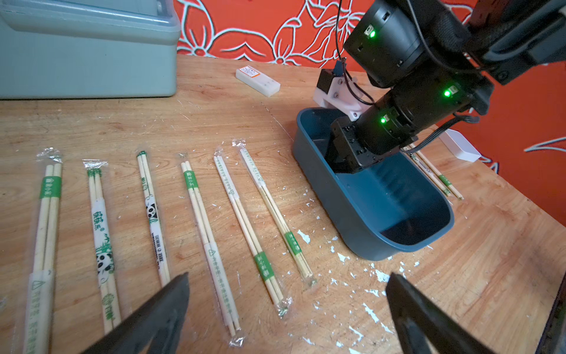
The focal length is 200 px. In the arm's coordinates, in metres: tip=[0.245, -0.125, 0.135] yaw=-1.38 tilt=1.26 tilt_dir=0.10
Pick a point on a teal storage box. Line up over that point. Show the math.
Teal storage box: at (81, 48)
Where the gripper would land: (250, 327)
Gap right in the image ≈ -0.254 m
Gap up in the image ≈ 0.246 m
Image right, in the arm's axes = (cos(yaw), sin(yaw)) = (cos(-1.38), sin(-1.38)) = (0.190, -0.982)
Image up, in the arm's axes = (-sin(yaw), cos(yaw)) = (0.982, 0.190)
Move = gap right × image right + gap up × image up = -0.254 × (0.190, -0.982) + 0.246 × (0.982, 0.190) = (0.193, 0.296) m
Goal = tip + move = (0.245, -0.125) + (0.193, 0.296) = (0.438, 0.171) m
Length of the move = √(0.193² + 0.296²) = 0.353 m
Lined up before moving (within 0.02 m)? 0.353 ≥ 0.02, so no
